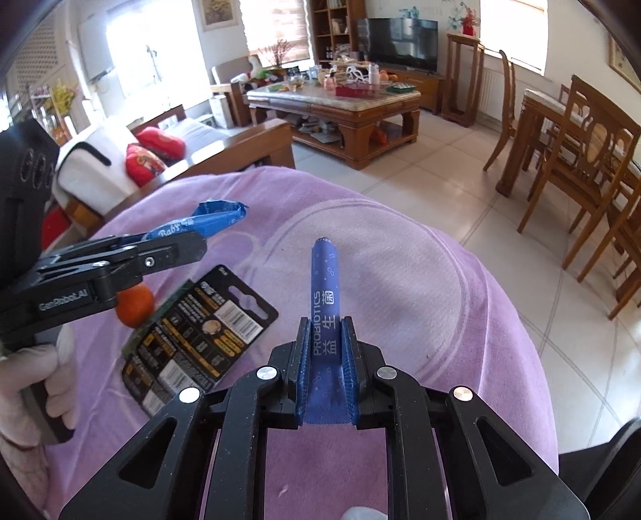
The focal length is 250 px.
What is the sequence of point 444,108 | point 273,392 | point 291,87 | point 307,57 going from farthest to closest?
point 307,57, point 444,108, point 291,87, point 273,392

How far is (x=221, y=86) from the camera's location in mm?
2093

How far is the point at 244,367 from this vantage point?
0.457ft

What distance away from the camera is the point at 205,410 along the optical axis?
0.065 metres

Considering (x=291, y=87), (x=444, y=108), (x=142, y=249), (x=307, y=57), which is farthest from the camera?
(x=307, y=57)

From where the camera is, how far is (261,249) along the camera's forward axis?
0.635 ft

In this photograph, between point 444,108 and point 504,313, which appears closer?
point 504,313

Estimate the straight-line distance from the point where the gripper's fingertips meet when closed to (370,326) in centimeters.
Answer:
3.3

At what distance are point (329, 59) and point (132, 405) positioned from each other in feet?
14.242

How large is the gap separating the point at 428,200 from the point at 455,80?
80.24 inches

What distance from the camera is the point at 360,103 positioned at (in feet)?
4.020

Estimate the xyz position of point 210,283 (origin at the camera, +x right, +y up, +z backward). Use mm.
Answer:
(-75, -10, -156)

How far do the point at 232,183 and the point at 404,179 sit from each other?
1433 mm

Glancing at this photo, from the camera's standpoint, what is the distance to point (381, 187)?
1412 millimetres

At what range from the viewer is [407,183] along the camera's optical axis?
1.423 metres

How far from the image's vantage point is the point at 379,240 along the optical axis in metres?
0.180

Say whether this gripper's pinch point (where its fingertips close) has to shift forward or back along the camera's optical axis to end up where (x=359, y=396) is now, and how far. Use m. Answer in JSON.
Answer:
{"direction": "back", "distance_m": 0.056}

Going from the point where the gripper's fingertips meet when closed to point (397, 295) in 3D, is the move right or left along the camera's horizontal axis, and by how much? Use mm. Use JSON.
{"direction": "right", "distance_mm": 47}

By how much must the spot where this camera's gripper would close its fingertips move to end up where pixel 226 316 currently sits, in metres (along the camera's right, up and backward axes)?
(-0.061, 0.006, -0.017)

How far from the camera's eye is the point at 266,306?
0.158 m

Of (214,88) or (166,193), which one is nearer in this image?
(166,193)

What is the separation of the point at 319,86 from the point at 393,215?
6.575 ft

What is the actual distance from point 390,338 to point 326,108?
160.7 cm

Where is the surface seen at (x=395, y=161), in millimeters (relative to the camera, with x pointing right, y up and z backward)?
(525, 766, -1596)

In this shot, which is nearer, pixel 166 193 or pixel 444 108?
pixel 166 193

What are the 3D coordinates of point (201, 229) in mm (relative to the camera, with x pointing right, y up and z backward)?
(-72, 23, -136)

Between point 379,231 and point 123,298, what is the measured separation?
19.9 centimetres
